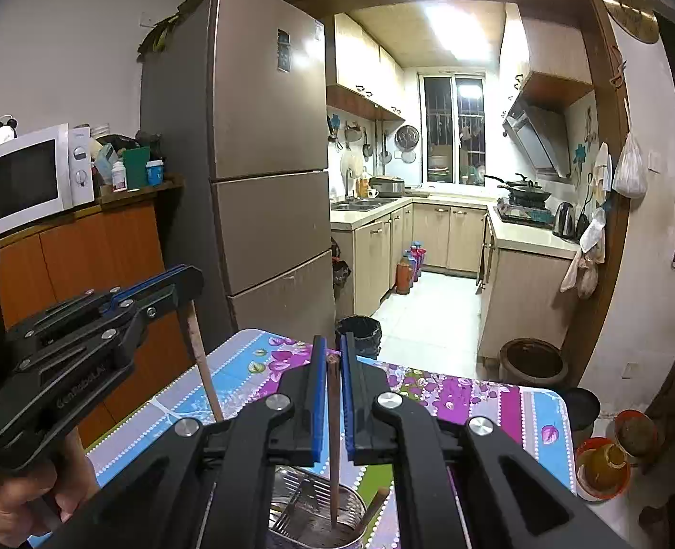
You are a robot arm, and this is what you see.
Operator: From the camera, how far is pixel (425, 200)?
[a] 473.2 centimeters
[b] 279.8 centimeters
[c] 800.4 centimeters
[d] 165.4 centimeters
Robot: [b]
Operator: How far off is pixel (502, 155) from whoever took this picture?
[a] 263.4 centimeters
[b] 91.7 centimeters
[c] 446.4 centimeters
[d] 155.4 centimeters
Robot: [a]
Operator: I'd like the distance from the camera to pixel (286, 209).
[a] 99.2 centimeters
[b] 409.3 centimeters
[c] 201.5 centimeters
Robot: [a]
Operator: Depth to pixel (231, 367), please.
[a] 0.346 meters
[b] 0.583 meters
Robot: [b]
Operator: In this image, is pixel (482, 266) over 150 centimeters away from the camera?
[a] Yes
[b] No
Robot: [a]
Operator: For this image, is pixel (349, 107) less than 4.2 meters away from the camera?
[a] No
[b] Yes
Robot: [b]
